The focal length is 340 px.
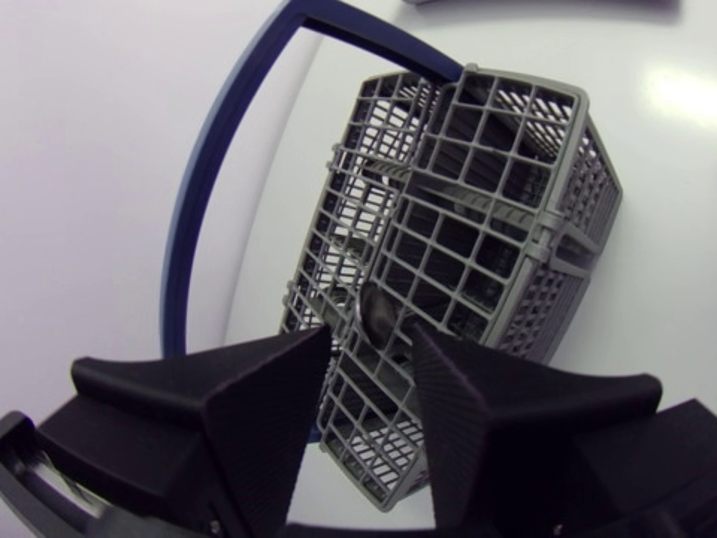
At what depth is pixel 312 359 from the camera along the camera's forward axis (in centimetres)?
9.7

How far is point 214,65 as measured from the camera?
0.481m

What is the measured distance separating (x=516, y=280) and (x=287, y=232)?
1.468 feet

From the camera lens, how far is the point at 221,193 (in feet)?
1.981

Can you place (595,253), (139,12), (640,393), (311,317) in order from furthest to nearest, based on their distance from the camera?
(139,12), (311,317), (595,253), (640,393)

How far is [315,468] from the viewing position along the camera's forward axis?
40.9cm

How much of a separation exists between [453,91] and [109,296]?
703 mm

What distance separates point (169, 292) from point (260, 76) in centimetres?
8.1

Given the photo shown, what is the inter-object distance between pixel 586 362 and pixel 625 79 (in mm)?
204

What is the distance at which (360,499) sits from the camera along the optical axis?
33.3 cm

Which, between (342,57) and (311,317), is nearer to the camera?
(311,317)

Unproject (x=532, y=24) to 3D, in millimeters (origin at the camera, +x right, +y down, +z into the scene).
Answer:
(154, -219, 216)

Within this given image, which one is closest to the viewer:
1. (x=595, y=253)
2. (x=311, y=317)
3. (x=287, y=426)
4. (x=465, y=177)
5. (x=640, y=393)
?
(x=640, y=393)

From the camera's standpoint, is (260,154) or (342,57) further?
(260,154)

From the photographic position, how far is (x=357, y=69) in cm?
42.5

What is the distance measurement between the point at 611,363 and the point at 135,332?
0.787 m

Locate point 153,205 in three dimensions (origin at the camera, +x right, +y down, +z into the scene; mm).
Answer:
(-383, -109, 537)

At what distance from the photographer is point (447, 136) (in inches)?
5.43

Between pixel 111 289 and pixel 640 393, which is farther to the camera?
pixel 111 289

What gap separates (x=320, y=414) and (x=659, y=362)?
0.212 metres

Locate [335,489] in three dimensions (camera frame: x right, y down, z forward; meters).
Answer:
(-0.036, 0.286, 0.372)

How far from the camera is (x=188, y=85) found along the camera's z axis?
47.7cm

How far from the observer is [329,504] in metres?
0.380
